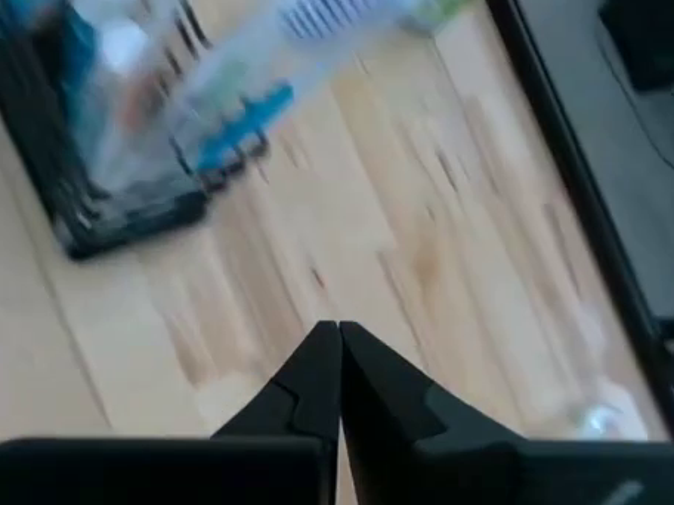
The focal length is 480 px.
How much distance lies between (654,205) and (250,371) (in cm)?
270.5

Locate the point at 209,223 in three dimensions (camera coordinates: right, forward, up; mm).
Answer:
(-77, 281, 17)

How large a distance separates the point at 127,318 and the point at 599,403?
40.6 centimetres

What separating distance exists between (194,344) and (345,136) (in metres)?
0.184

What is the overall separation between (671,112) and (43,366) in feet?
10.799

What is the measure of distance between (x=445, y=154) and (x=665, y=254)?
247.5 cm

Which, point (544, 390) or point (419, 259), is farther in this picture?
point (544, 390)

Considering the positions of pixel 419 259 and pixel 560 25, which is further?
pixel 560 25

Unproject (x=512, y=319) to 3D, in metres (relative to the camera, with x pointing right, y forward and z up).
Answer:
(0.142, 0.405, -0.055)

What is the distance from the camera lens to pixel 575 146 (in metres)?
0.481

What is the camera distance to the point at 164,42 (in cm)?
16.5

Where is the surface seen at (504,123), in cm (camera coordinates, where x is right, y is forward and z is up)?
(15.3, 45.8, 11.9)

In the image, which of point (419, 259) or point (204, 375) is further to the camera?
point (419, 259)

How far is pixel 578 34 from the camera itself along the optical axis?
2.463m

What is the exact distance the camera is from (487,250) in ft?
1.335

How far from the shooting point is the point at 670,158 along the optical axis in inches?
103.61

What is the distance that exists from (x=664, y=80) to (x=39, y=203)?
10.428 ft

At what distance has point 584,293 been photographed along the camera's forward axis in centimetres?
46.6

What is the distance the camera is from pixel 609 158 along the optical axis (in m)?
2.343

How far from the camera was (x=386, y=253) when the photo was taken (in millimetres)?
350

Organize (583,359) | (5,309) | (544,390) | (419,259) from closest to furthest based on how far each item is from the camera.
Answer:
1. (5,309)
2. (419,259)
3. (544,390)
4. (583,359)

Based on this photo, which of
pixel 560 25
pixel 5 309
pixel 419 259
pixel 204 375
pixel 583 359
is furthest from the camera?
pixel 560 25

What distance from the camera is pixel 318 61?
0.163 meters
